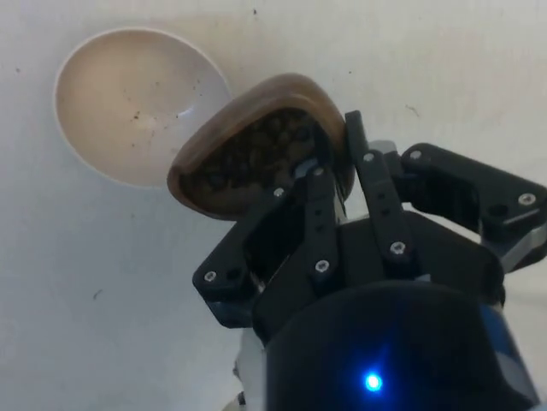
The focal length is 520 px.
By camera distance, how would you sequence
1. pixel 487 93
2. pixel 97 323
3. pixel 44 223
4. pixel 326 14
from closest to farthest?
pixel 326 14, pixel 487 93, pixel 44 223, pixel 97 323

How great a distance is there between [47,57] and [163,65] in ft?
0.271

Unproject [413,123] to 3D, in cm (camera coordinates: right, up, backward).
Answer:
(11.2, 7.4, -42.5)

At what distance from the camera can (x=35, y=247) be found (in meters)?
0.484

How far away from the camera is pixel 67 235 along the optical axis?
0.478 m

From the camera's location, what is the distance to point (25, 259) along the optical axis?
0.492 m

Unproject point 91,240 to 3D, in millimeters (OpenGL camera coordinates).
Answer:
(-170, -23, -482)

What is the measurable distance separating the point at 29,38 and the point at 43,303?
0.903 feet

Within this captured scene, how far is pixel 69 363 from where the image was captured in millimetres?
591

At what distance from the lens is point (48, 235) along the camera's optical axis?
1.561 ft

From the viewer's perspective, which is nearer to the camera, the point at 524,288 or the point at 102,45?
the point at 102,45

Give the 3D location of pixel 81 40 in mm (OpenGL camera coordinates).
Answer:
(-136, 123, -370)

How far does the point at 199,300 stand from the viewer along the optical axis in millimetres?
539

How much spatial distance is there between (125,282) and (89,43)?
265 mm

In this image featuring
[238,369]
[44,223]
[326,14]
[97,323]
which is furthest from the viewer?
[238,369]

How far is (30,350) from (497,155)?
51.5 centimetres

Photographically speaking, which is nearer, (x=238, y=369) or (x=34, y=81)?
(x=34, y=81)

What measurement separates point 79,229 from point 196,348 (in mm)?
198

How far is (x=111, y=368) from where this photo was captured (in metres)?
0.600

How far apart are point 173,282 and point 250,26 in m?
0.266

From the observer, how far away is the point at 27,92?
0.391 meters

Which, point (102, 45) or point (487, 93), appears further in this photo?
point (487, 93)

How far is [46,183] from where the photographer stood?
0.442 m
